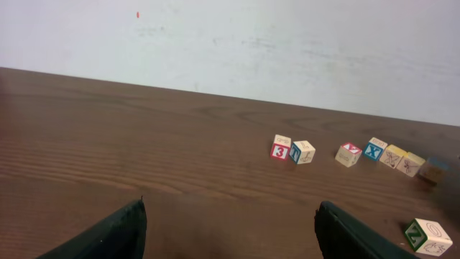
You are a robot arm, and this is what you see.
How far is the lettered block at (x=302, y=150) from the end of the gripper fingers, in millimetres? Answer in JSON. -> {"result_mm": 322}
